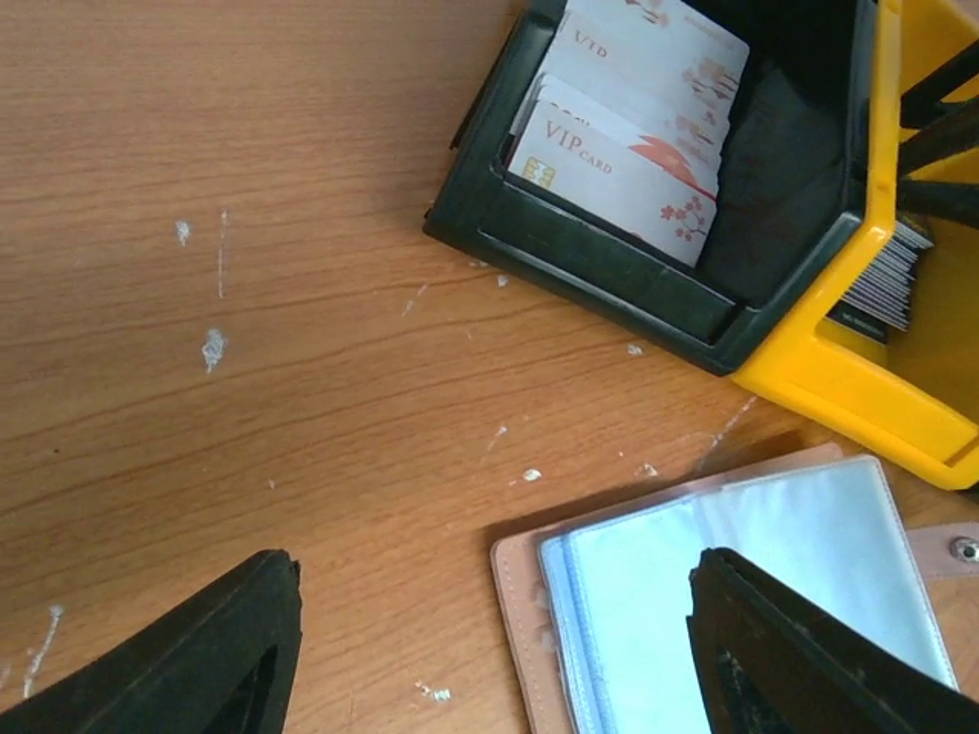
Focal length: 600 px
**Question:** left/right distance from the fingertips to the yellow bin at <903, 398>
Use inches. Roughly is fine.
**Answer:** right 6

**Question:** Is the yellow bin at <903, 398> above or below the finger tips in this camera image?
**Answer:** above

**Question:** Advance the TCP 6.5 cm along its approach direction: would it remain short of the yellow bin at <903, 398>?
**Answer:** yes

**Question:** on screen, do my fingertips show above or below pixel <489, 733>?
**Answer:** above

